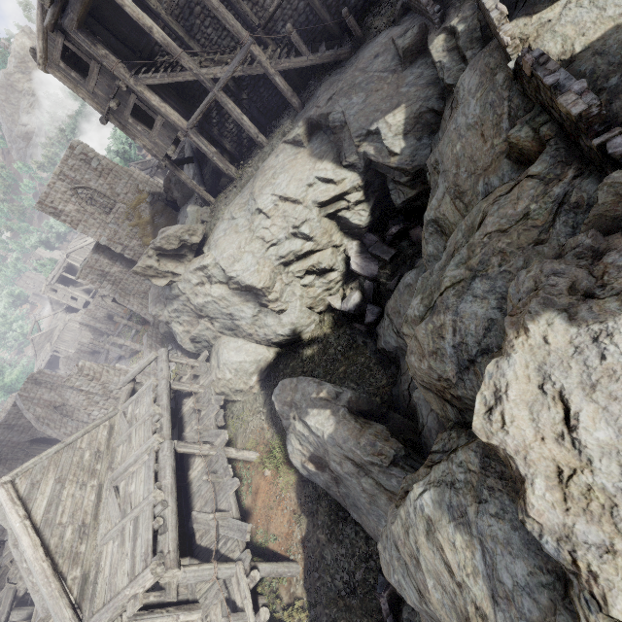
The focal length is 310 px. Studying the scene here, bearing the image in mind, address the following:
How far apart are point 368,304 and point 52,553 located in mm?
12783

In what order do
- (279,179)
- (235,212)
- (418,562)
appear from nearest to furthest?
(418,562) → (279,179) → (235,212)

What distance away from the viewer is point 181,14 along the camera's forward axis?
43.6 feet

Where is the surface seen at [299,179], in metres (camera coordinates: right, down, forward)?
(-0.47, -5.49, 12.97)

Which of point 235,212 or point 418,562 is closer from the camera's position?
point 418,562

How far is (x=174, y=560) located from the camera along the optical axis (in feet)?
28.9

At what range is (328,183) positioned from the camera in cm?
1268

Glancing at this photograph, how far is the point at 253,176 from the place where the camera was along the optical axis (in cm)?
1513

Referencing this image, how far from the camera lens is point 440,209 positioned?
7.16 metres

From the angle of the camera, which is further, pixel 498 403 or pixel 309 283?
pixel 309 283

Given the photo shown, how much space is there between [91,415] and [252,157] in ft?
65.4

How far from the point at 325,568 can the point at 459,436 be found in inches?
349

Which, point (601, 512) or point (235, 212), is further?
point (235, 212)

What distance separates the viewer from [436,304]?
4.80 metres

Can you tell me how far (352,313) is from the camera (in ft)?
41.8

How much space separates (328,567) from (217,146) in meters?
20.1

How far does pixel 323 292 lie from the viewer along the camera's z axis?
566 inches

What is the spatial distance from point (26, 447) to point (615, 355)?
146 feet

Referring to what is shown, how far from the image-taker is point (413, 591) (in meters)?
3.69

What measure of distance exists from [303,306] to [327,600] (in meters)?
10.5

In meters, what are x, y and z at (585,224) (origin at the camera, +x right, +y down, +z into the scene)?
(2.96, -0.94, 3.36)

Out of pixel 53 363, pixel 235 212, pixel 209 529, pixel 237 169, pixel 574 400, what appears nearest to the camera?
pixel 574 400

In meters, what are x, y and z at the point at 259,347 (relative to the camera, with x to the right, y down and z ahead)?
(-2.65, 1.90, 16.17)
